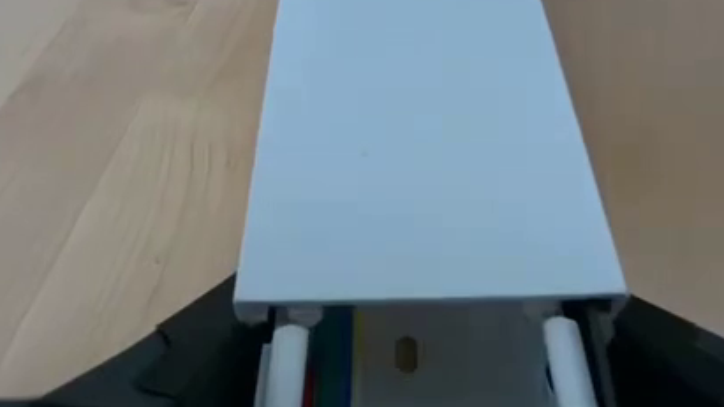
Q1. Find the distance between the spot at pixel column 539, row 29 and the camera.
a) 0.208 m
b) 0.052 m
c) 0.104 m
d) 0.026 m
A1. c

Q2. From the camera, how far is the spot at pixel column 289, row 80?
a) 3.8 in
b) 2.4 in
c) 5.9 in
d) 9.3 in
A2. a

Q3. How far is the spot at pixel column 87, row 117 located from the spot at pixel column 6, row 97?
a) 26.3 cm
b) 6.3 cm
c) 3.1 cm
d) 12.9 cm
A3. c

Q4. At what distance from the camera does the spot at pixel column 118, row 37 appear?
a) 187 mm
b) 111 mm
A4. a

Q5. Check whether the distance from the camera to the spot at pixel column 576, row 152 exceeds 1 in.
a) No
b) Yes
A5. b

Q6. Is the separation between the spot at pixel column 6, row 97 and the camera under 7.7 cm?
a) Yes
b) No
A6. b

